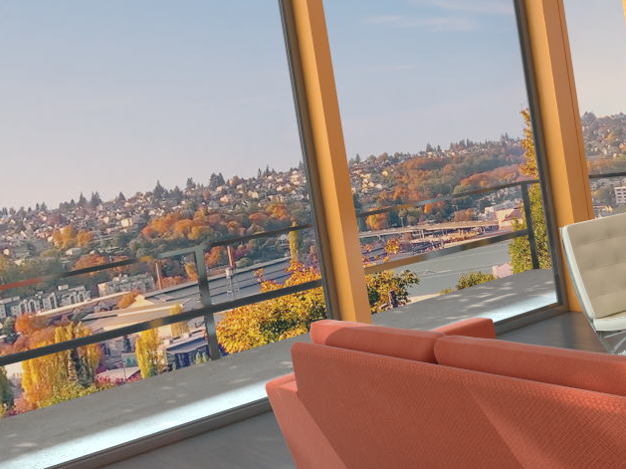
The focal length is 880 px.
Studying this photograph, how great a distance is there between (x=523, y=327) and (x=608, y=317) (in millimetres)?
1676

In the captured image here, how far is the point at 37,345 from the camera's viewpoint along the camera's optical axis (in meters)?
4.53

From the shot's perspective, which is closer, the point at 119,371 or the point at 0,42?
the point at 0,42

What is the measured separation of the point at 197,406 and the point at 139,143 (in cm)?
146

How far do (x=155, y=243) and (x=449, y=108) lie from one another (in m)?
2.24

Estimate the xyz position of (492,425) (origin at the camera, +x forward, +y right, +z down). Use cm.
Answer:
(208, 42, 45)

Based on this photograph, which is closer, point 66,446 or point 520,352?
point 520,352

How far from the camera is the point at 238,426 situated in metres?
4.93

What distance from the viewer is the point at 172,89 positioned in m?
4.90

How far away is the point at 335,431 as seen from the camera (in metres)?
2.79

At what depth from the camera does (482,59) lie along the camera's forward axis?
605cm

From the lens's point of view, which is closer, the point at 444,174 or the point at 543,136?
the point at 444,174

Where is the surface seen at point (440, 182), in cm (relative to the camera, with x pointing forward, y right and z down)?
(585, 85, -35)

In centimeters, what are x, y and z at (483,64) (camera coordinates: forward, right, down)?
(606, 119, -119)

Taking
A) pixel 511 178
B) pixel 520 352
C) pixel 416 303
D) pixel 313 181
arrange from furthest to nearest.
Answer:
pixel 511 178 > pixel 416 303 > pixel 313 181 > pixel 520 352

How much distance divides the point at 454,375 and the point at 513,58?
449cm

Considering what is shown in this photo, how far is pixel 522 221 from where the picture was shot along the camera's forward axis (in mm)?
6227

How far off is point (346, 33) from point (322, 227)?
48.7 inches

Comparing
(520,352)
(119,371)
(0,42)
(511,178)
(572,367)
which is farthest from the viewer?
(511,178)

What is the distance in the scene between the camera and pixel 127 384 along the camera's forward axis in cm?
476

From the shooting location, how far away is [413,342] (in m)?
2.42

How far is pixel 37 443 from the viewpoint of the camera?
4531mm

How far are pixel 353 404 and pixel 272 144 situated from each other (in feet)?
9.20
